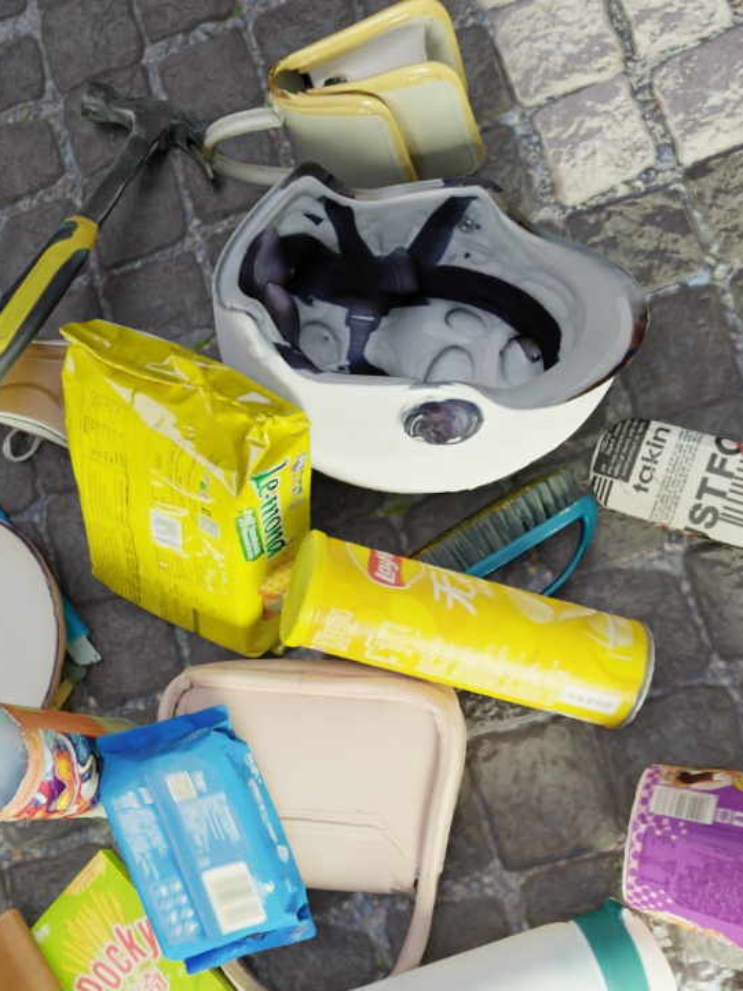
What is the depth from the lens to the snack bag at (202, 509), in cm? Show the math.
Opposite edges: (62, 327), (279, 647)
Real span parallel to the image plane ≈ 24.7 cm
Span in the image = √((279 - 62)² + (647 - 327)²) = 387 px
Focal length ≈ 1260 px
Distance = focal length · real span / span in the image = 1260 · 24.7 / 387 = 80.4 cm
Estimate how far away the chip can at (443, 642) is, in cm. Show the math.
Opposite edges: (288, 586), (650, 680)
Real span parallel to the image plane ≈ 22.6 cm
Span in the image = √((650 - 288)² + (680 - 586)²) = 374 px
Distance = focal length · real span / span in the image = 1260 · 22.6 / 374 = 76.1 cm
